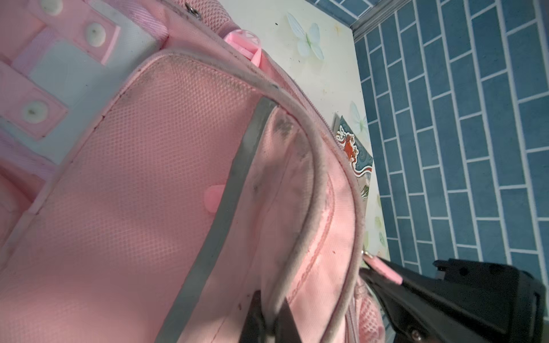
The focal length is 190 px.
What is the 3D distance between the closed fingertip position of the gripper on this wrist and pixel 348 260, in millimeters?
50

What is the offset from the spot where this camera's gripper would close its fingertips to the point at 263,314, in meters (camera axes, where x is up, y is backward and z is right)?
(0.004, 0.019, -0.001)

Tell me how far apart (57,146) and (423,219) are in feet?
2.320

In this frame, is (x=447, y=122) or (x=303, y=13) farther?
(x=447, y=122)

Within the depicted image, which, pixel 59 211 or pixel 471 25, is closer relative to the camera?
pixel 59 211

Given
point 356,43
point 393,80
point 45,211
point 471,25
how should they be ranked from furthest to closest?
point 356,43
point 393,80
point 471,25
point 45,211

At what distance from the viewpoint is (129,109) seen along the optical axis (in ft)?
0.461

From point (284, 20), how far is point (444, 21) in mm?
383

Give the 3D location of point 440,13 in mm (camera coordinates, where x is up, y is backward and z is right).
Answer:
(377, -448, 403)

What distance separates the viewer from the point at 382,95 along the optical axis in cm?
56.3

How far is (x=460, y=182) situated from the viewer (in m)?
0.458

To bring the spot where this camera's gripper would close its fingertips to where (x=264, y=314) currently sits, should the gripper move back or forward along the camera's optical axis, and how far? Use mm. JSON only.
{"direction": "back", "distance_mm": 19}

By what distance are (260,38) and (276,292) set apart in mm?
385

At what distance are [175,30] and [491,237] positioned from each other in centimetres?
68.3

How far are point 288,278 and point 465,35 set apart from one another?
2.126 ft

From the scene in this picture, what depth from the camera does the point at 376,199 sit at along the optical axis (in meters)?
0.535

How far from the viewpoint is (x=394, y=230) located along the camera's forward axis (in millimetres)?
585

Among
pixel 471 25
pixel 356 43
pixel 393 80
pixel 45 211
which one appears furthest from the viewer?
pixel 356 43

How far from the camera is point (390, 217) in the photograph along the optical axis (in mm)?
589

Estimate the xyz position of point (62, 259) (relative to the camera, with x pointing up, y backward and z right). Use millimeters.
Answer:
(-45, -128, -137)

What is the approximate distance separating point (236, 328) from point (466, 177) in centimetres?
60.4

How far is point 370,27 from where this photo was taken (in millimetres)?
555

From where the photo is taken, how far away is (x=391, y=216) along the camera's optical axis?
588mm

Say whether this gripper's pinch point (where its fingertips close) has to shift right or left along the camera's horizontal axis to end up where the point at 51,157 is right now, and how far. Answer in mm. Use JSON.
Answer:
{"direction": "left", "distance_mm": 156}

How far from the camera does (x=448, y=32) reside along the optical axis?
44.3 centimetres

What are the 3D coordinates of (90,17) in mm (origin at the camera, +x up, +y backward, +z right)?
(125, -152, -140)
